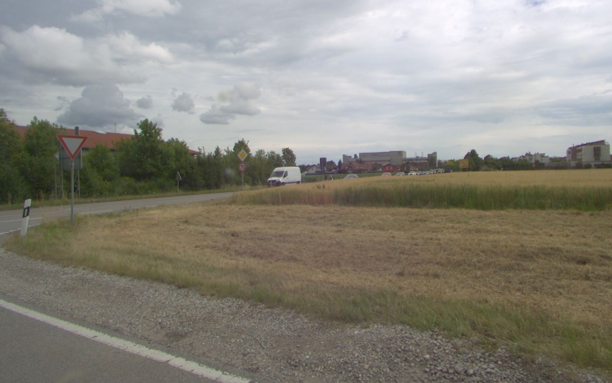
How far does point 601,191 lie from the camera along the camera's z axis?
595 inches

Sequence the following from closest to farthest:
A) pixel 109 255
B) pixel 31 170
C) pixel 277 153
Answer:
pixel 109 255 → pixel 31 170 → pixel 277 153

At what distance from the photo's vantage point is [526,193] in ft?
53.2

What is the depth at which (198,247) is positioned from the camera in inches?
352

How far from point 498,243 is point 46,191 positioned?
36.8 m

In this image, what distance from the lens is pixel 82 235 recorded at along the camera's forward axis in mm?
11333

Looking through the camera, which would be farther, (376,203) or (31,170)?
(31,170)

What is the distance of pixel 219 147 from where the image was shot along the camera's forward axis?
59.1 metres

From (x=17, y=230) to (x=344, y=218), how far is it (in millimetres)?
10053

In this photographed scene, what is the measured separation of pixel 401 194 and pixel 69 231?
1292 centimetres

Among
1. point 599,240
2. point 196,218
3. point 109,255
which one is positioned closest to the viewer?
point 109,255

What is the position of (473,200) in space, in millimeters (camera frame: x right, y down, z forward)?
(7209, 375, 16886)

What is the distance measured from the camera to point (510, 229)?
10758 millimetres

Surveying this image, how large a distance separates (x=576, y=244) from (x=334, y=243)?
5313 millimetres

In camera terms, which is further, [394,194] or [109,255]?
[394,194]

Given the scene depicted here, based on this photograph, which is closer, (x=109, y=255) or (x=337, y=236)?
(x=109, y=255)

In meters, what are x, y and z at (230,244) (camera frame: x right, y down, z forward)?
(-1.71, 1.14, 9.16)

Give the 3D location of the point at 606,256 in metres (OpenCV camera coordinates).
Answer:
(5.58, 1.16, 7.21)

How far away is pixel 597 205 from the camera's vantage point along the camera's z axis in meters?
15.1

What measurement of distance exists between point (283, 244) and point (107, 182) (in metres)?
35.9

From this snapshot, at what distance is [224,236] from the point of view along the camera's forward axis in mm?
10870

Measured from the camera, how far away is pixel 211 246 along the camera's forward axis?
8.87 m

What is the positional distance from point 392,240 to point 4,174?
3305cm
